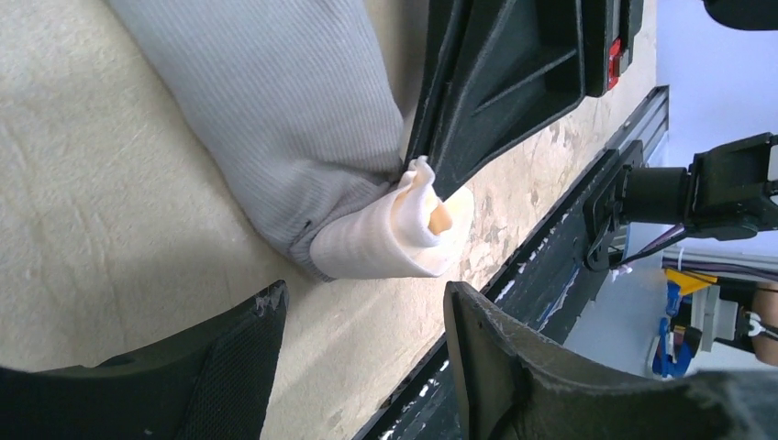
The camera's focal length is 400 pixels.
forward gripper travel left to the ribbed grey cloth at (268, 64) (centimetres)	4
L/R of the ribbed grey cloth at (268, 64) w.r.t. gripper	left
